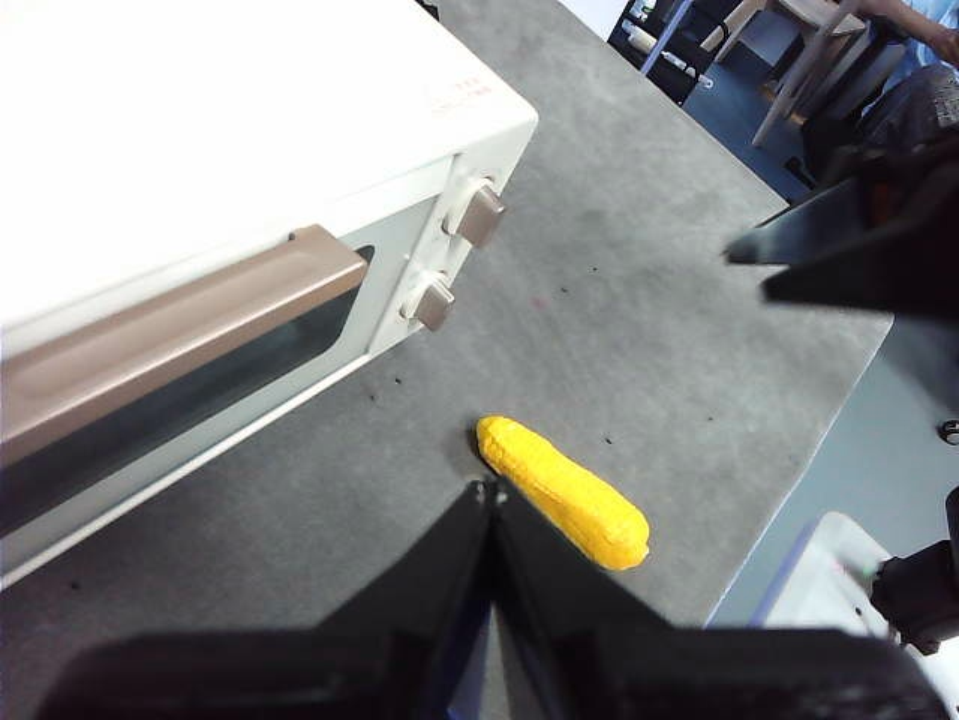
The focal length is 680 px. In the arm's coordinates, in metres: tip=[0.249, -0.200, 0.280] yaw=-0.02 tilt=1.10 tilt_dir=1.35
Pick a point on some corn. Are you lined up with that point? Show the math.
Corn: at (561, 491)
Where the gripper would land if it went straight down: below the image
Error right in the image ≈ 0.136 m
Error up in the image ≈ 0.160 m
Image right, in the arm's axes = (cos(yaw), sin(yaw)) = (cos(-0.02), sin(-0.02)) = (1.000, -0.020)
Image up, in the arm's axes = (-sin(yaw), cos(yaw)) = (0.020, 1.000)
Move = error right * image right + error up * image up = 0.136 * (1.000, -0.020) + 0.160 * (0.020, 1.000) = (0.139, 0.157) m
Target = tip + move = (0.249, -0.200) + (0.139, 0.157) = (0.388, -0.043) m
Distance to move = sqrt(0.139^2 + 0.157^2) = 0.210 m
Lined up (within 0.02 m)? 0.210 >= 0.02, so no
